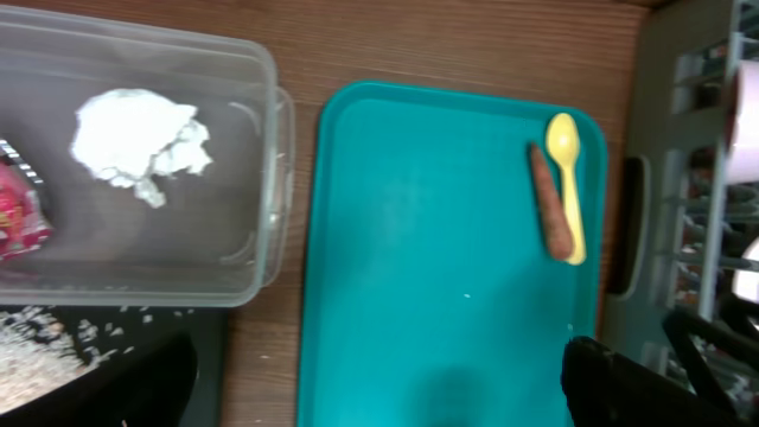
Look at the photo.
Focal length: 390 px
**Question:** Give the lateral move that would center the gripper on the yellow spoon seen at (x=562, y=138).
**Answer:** My estimate is 190 mm right.

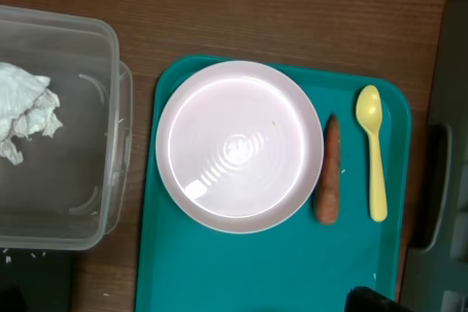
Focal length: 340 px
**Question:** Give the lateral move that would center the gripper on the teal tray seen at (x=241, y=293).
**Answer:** My estimate is 64 mm right.

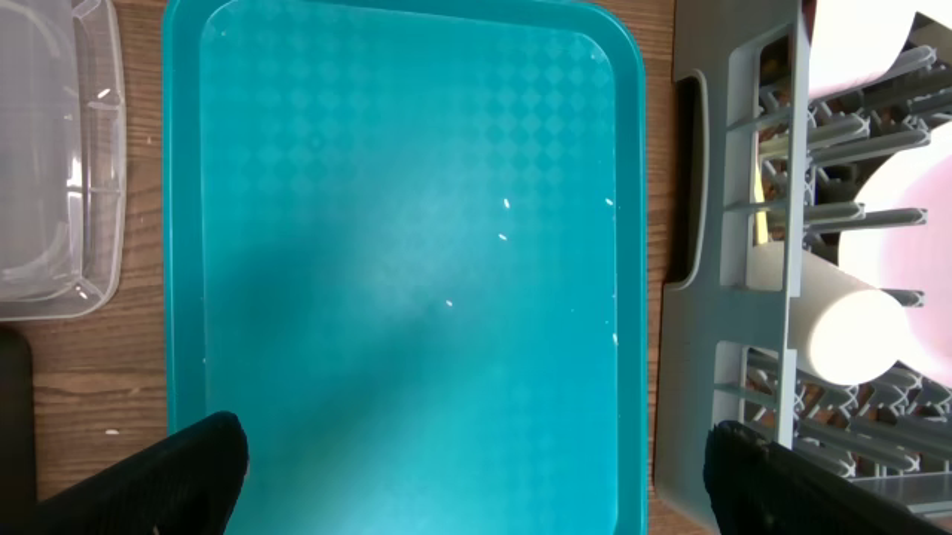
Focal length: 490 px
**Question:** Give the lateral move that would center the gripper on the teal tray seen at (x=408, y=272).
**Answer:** My estimate is 44 mm left.

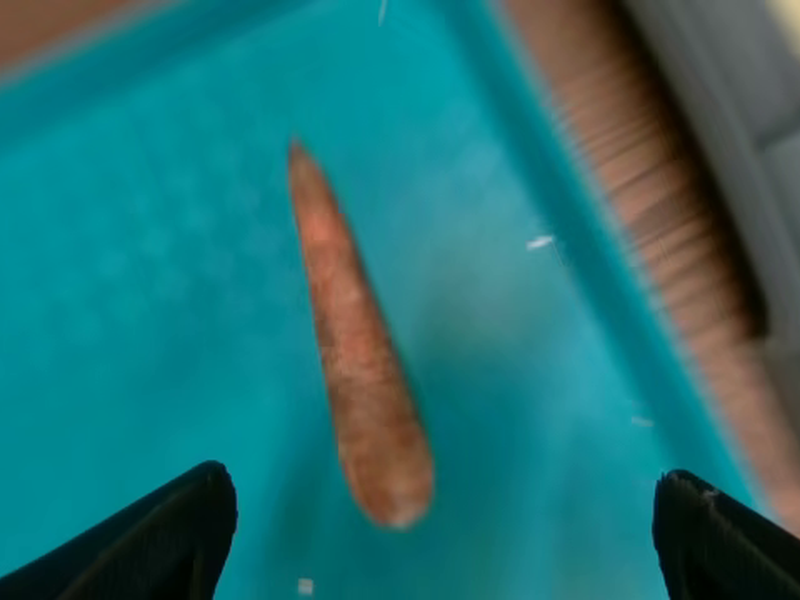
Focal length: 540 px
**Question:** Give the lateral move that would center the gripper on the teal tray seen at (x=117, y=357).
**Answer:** My estimate is 116 mm left.

